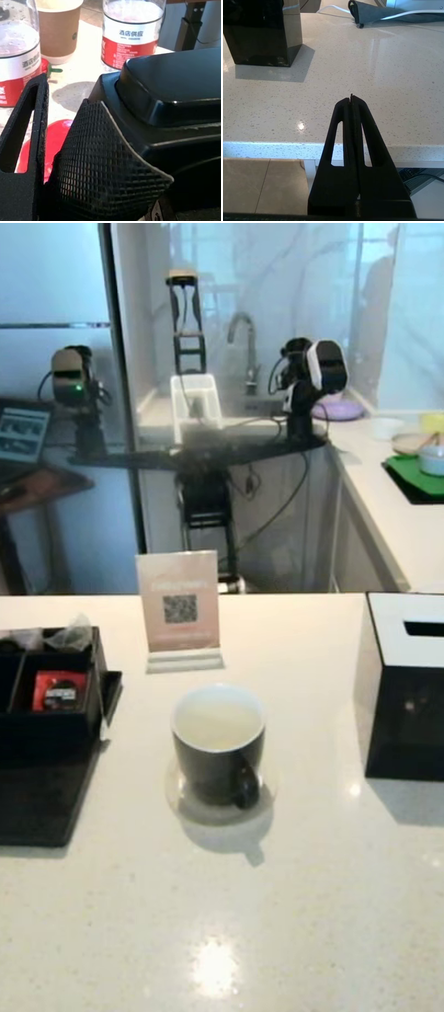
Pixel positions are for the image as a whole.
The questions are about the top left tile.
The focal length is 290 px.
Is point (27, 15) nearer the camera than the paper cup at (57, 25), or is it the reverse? Point (27, 15) is in front.
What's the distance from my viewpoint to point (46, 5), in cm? Depth: 41.5cm.
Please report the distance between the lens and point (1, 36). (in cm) Somewhere near 22.1cm.
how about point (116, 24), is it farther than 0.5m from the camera no
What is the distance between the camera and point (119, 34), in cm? About 30.8cm.
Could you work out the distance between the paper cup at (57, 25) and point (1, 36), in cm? Around 17.6cm, point to point.
